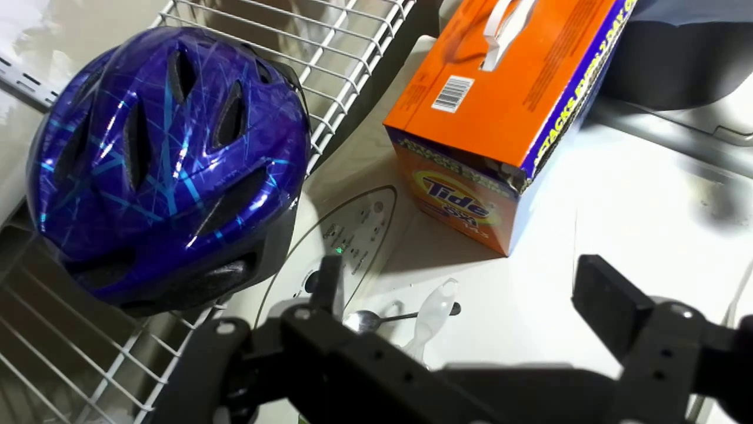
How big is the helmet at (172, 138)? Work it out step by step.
Actual size ~ 22.6 cm
Opposite edges: (131, 315), (199, 28)
Size in the image = sqrt((199 - 131)**2 + (315 - 28)**2) = 295 px
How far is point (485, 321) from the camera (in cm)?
61.6
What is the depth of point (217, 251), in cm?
29.6
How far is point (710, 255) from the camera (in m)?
0.573
